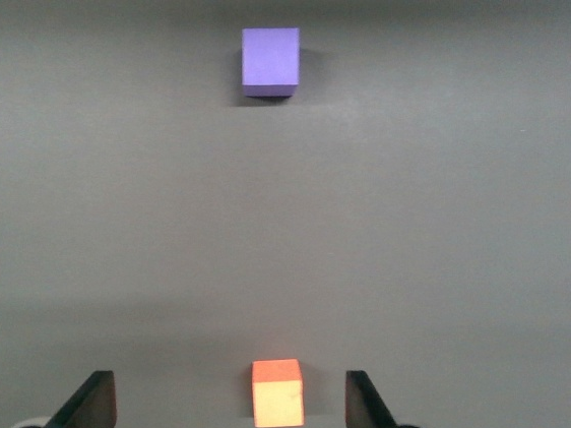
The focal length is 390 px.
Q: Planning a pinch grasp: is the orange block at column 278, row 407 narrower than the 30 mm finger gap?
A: No.
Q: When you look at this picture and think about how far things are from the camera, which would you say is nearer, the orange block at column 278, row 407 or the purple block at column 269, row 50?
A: The purple block.
